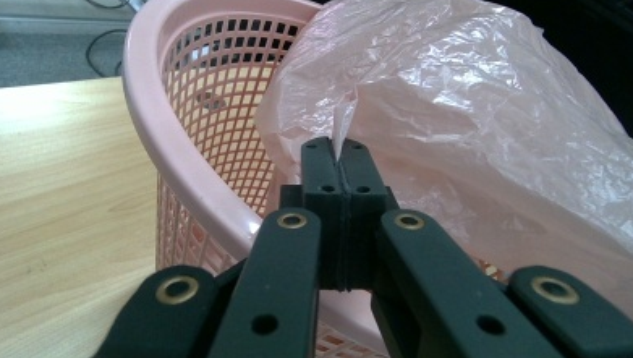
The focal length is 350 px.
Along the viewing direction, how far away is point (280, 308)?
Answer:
5.3 centimeters
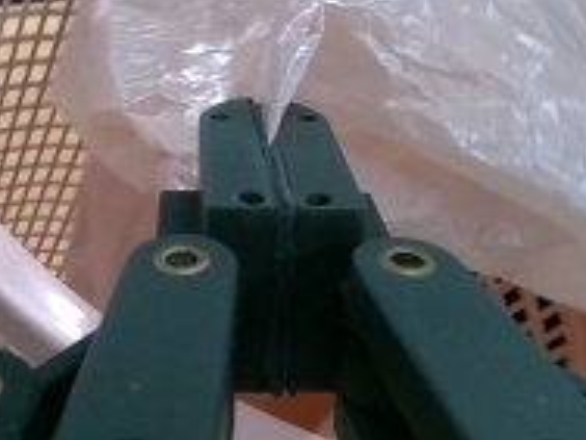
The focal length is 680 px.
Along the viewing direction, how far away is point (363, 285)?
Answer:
7.6 centimeters
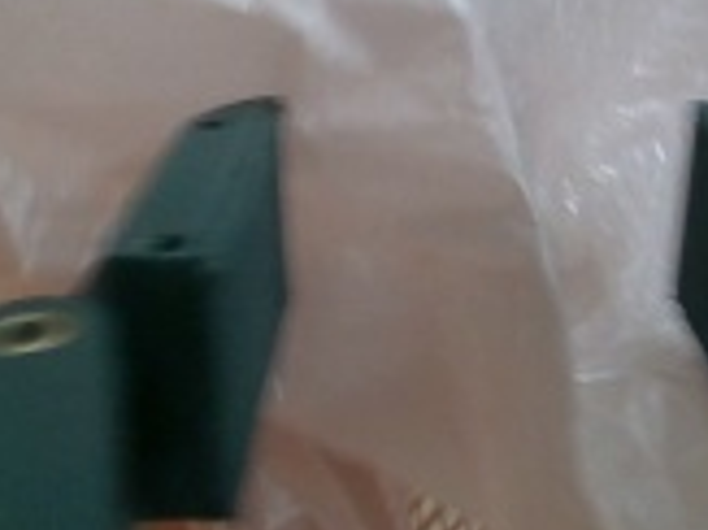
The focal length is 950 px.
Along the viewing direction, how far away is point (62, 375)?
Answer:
7.0 centimeters
